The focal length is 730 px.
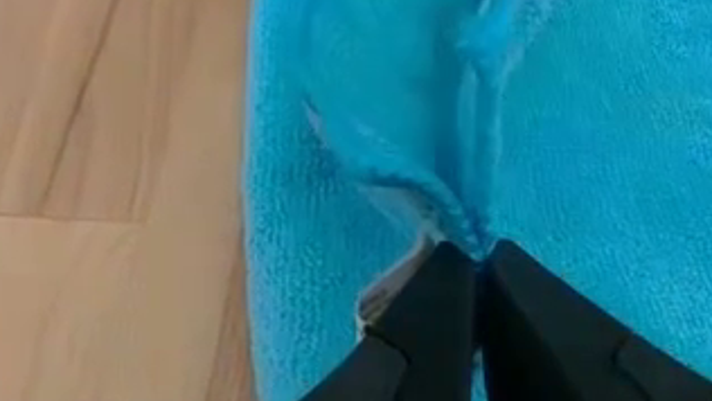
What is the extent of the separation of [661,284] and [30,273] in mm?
153

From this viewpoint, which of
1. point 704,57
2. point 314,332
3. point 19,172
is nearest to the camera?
point 314,332

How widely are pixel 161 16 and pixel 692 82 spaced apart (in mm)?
159

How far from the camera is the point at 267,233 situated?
180 mm

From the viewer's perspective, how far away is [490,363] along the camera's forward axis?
0.296 feet

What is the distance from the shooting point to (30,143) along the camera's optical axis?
194mm

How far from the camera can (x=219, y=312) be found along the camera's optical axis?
17.5 centimetres

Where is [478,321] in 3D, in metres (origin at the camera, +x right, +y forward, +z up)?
(0.014, 0.086, -0.014)

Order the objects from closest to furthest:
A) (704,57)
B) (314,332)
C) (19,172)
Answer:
(314,332) < (19,172) < (704,57)

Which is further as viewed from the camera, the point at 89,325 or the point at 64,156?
the point at 64,156

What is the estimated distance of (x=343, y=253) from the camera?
17.5 centimetres

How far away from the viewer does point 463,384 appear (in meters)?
0.06

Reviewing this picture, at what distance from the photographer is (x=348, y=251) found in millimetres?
175

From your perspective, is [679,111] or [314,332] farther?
[679,111]

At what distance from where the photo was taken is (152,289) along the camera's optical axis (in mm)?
177

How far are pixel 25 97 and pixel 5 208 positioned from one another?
0.03m

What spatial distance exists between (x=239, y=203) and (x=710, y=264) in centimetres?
12.1

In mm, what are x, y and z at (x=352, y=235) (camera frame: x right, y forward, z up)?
(-1, 177, -8)

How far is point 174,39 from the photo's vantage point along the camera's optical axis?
211 mm

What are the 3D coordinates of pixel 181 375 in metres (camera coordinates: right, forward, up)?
(-0.039, 0.168, -0.038)

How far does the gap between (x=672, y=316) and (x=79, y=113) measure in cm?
16.1

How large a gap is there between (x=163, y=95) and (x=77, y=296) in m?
0.06
